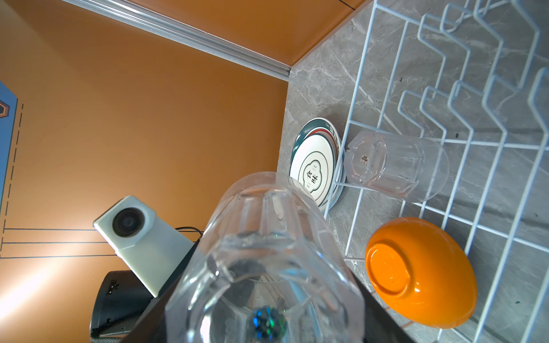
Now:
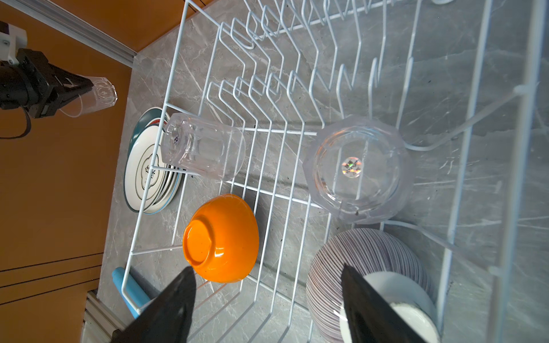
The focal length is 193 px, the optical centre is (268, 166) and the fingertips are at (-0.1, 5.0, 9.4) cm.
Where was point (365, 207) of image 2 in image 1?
out of view
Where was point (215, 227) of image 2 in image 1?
[411, 259]
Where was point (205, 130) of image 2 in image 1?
[399, 149]
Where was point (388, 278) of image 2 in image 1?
out of view
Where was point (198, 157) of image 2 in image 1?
[387, 177]
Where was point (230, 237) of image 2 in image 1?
[430, 273]
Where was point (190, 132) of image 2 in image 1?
[385, 152]
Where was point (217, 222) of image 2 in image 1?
[412, 253]
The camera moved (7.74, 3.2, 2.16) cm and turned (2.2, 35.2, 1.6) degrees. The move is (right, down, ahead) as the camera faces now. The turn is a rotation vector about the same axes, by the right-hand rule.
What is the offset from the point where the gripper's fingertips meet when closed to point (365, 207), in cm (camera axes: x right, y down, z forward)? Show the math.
Same point in image 1: out of view, so can't triangulate
Depth ≈ 12.1 cm
Right of the camera ≈ 6.1 cm
Down from the camera ≈ 2.4 cm
Offset = (right, down, depth) − fingertips = (6.1, 2.4, 12.1) − (-0.1, 5.0, 9.4) = (6.2, -2.6, 2.7) cm
Would the fingertips close on that exact spot? no
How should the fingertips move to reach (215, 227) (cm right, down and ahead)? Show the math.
Same point in image 1: (411, 259)
Lens distortion: small
Without the rotation = (411, 259) rotated by (-2.2, -35.2, -1.6) degrees = (275, 247)
Parallax in x = 275 − 215 = 60 px
Pixels from centre = 275 − 268 = 7 px
Depth = (focal length × move right − pixels from centre × move ahead) / parallax = (193 × 7.74 − 7 × 2.16) / 60 = (1493.82 − 15.12) / 60 = 1478.7 / 60 = 24.6 cm
Right of the camera ≈ -6.7 cm
Down from the camera ≈ 7.4 cm
Offset = (right, down, depth) − fingertips = (-6.7, 7.4, 24.6) − (-0.1, 5.0, 9.4) = (-6.6, 2.4, 15.2) cm
Would the fingertips close on that exact spot? no
